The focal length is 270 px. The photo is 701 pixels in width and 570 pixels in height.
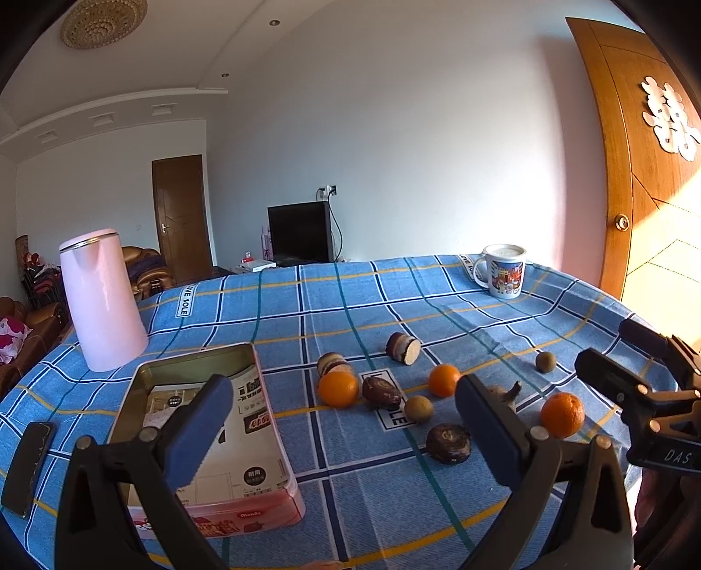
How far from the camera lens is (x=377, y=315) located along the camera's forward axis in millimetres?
450

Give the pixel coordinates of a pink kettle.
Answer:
(102, 298)

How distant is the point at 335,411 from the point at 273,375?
0.100 meters

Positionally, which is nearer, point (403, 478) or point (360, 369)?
point (403, 478)

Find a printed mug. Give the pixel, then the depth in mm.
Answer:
[503,271], 460 mm

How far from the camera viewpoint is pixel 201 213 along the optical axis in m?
3.848

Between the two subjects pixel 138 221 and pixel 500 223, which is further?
pixel 138 221

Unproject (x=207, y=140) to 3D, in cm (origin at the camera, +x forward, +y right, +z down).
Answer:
(345.1, -225.4, -264.4)

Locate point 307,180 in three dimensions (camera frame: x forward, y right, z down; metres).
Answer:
(1.968, -0.279, -0.949)

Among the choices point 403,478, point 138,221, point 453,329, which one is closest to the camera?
point 403,478

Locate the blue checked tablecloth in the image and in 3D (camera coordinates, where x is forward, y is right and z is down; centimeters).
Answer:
(350, 302), at (49.3, 1.4, 0.4)

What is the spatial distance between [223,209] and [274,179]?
1.564 m

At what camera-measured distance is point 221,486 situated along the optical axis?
157mm

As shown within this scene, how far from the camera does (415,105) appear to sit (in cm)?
114.6

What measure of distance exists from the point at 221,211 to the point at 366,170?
2.803m

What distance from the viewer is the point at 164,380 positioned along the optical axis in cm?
26.2

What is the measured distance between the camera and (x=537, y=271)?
48.7cm

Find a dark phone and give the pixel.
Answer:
[29, 464]

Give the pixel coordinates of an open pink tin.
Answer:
[245, 447]

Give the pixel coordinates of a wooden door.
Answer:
(635, 175)

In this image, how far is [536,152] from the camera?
80.8 cm

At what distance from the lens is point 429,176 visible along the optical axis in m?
1.260

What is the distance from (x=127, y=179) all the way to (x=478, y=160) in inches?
172.83
